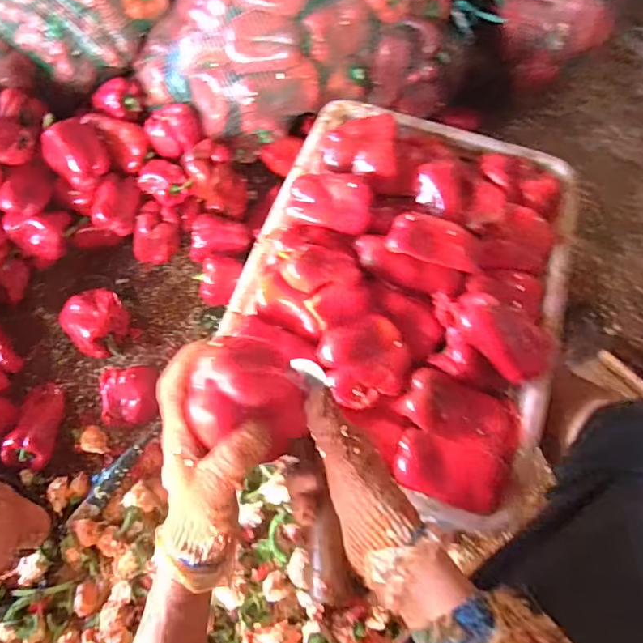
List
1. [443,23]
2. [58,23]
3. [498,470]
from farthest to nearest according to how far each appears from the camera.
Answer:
[443,23], [58,23], [498,470]

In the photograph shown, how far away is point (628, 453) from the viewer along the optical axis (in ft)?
1.648

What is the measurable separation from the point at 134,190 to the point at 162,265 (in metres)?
0.141

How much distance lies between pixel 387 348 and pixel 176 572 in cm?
32.8

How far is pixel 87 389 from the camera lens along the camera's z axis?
0.792 m

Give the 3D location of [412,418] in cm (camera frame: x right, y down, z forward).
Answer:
(8.8, 10.0, 56.4)

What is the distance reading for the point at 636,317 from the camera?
3.068 ft

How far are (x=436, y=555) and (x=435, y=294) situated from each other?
1.069ft

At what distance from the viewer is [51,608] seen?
2.171ft

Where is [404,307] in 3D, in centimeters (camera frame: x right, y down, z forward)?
(8.9, -1.8, 62.0)

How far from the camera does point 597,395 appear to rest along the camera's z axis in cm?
64.7

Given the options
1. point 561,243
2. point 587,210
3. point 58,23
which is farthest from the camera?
point 587,210

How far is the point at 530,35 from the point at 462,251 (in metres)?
0.557

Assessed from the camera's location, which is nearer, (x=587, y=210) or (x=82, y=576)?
(x=82, y=576)

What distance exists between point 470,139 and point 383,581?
59.4 centimetres

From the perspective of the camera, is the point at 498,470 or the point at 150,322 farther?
the point at 150,322

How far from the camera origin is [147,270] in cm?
90.0

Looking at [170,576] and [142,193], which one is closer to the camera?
[170,576]

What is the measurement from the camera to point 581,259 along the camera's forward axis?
3.194ft

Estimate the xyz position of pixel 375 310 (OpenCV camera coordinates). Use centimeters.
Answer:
(5.6, -1.4, 61.8)

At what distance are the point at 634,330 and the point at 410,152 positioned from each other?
50.7cm

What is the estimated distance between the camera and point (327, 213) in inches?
24.60

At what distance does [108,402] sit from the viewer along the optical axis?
29.83 inches
